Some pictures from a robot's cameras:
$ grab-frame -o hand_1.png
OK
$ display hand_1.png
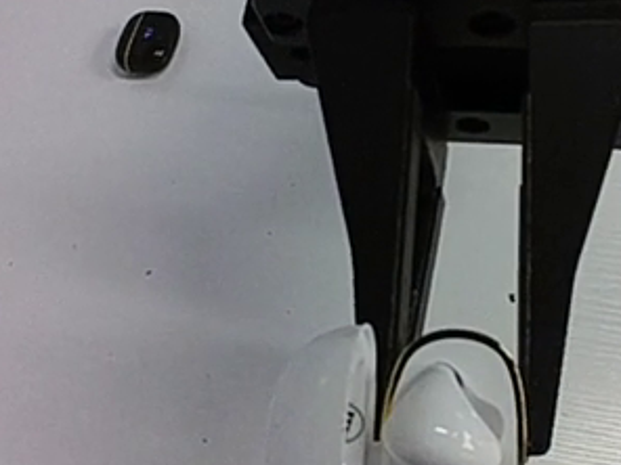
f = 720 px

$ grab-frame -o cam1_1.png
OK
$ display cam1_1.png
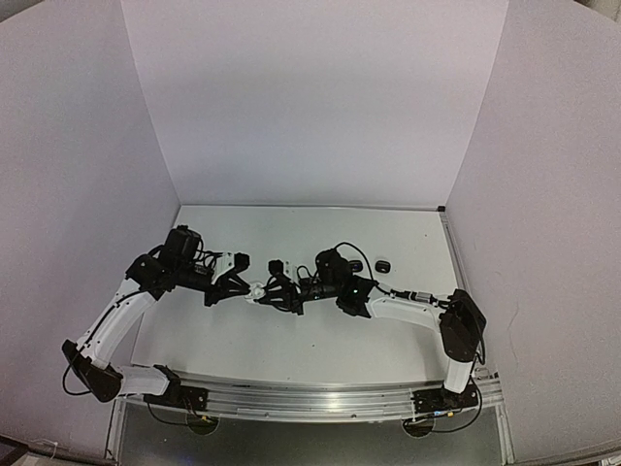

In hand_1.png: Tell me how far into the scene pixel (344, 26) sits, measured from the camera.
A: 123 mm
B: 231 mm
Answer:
A: 123 mm
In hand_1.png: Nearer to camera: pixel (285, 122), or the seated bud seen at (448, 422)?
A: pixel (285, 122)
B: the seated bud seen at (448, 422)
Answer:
B: the seated bud seen at (448, 422)
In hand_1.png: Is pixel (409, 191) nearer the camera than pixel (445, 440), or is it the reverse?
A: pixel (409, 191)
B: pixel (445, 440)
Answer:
B: pixel (445, 440)
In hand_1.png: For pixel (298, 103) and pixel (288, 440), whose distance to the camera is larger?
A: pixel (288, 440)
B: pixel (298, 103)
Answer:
B: pixel (298, 103)
